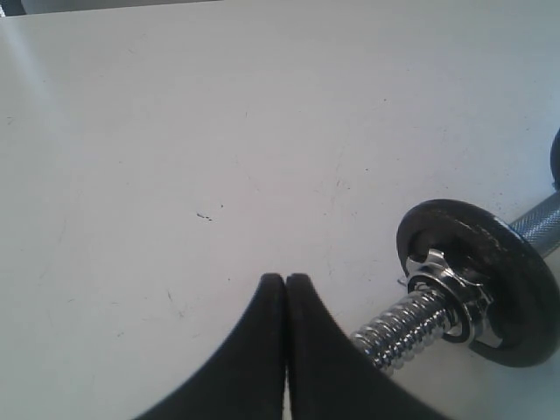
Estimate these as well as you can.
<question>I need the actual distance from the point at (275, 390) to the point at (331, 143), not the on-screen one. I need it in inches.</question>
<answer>It comes to 12.7 in.</answer>
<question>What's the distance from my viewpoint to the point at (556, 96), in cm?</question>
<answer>The depth is 42.6 cm.</answer>
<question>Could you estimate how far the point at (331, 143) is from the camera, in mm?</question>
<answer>Its depth is about 378 mm.</answer>
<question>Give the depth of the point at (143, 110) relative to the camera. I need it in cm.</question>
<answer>Roughly 43.5 cm from the viewpoint.</answer>
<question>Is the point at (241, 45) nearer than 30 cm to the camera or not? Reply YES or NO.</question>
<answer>NO</answer>
